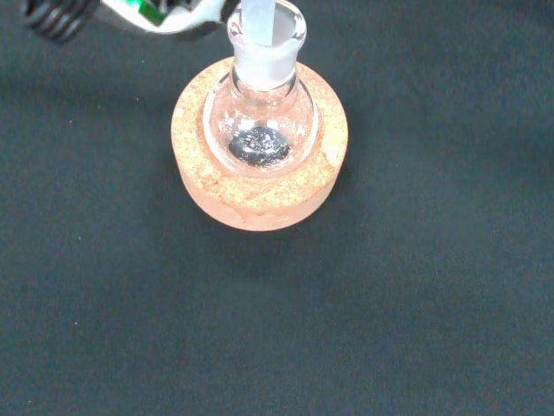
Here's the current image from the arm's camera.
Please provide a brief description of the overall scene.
A transparent vessel rests in a round, tan support on a dark surface. Part of a device with a green area is visible at the top edge, and a pale, translucent piece extends to the mouth of the vessel. The remainder of the surface appears largely empty.
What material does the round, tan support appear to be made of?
The support appears to be made of cork.
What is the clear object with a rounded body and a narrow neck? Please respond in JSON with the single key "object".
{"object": "round-bottom flask"}
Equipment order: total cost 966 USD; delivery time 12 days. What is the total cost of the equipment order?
The total cost of the equipment order is 966 USD.
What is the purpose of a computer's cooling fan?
A cooling fan moves air through a computer to carry heat away from its components.
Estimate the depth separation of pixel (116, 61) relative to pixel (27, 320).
approx. 48 mm
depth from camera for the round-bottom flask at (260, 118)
approx. 222 mm
